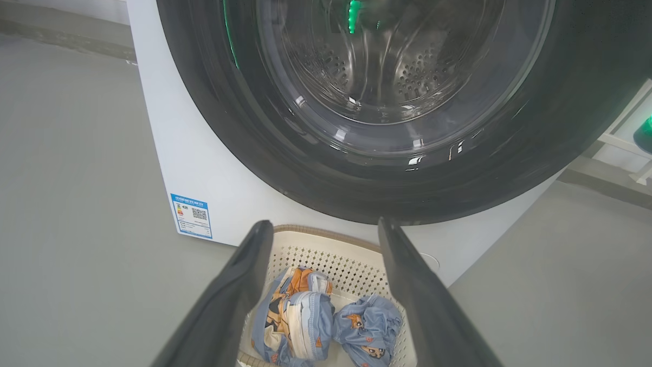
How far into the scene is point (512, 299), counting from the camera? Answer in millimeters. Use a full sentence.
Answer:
The range from the camera to point (512, 299) is 603 millimeters.
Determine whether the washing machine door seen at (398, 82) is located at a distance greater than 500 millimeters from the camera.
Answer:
no
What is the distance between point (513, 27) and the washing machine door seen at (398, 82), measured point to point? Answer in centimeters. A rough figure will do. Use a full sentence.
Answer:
The 3D distance between point (513, 27) and the washing machine door seen at (398, 82) comes to 13 centimeters.
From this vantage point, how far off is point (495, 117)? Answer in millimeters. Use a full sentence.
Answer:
Relative to the camera, point (495, 117) sits at a depth of 300 millimeters.
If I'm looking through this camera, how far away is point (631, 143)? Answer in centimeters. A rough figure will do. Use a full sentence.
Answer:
The range from the camera to point (631, 143) is 108 centimeters.
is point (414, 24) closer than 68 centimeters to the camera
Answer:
yes
